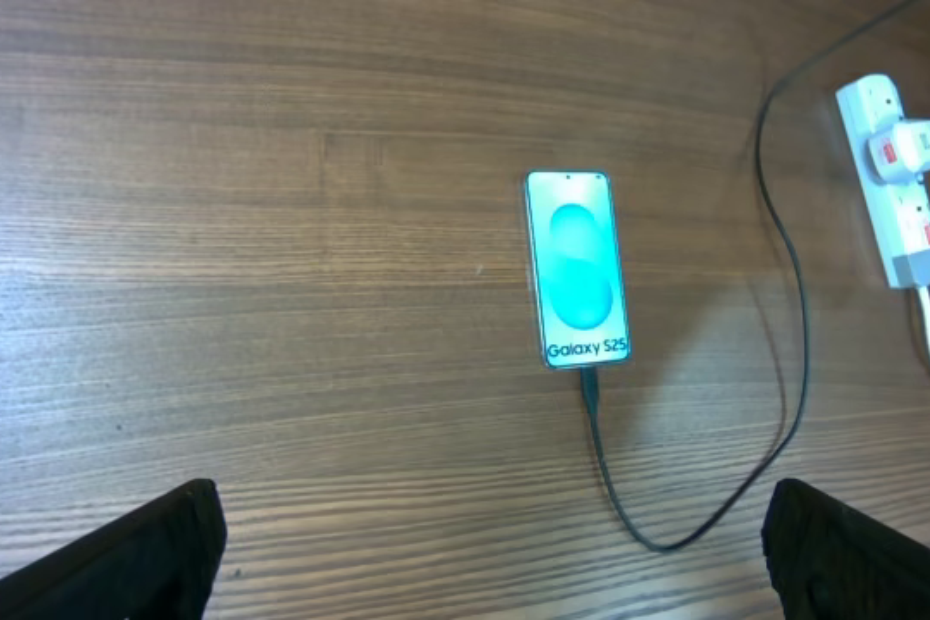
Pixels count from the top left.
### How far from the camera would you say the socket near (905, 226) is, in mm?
520 millimeters

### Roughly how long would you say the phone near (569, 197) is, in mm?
145 millimeters

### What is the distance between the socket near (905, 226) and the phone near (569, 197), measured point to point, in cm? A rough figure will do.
35 centimeters

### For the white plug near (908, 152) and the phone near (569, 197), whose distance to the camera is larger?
The white plug

